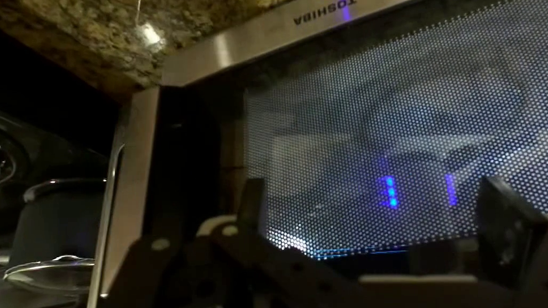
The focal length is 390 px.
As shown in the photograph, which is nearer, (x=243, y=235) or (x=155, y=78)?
(x=243, y=235)

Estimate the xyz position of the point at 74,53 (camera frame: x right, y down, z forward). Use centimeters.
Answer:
(-18.7, -9.5, 38.4)

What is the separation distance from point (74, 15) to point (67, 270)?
0.957 feet

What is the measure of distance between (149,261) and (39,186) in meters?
0.479

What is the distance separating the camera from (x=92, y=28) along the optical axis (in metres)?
0.356

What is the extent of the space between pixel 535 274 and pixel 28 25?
0.403 meters

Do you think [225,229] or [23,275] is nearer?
[225,229]

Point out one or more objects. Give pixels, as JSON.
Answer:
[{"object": "door", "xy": [438, 100]}]

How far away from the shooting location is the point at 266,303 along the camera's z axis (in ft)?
0.311

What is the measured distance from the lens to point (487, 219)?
0.486 feet

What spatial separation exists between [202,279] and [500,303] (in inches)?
3.02

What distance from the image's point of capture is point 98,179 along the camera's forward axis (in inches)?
19.30

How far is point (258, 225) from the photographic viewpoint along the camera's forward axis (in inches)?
5.00

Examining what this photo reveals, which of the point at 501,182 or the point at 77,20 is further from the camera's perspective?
the point at 77,20

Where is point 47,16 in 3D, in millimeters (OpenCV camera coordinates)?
(-189, -115, 343)

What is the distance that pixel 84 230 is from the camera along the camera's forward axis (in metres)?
0.473

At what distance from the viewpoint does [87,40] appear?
14.48 inches

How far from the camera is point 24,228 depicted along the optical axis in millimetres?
497
